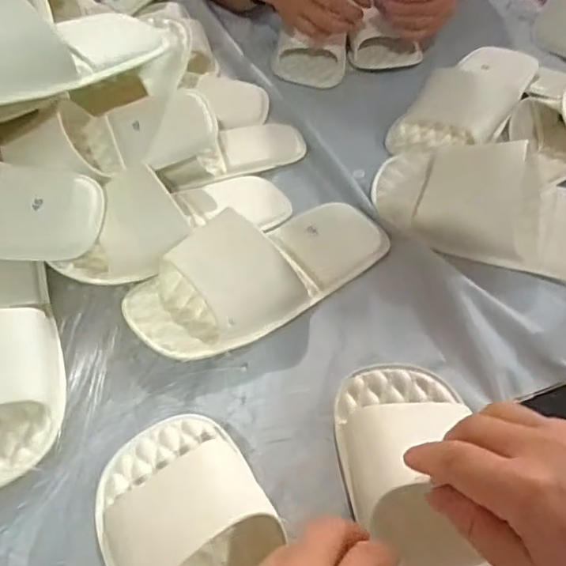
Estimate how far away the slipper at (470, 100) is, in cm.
66.4
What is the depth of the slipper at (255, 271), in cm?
47.4
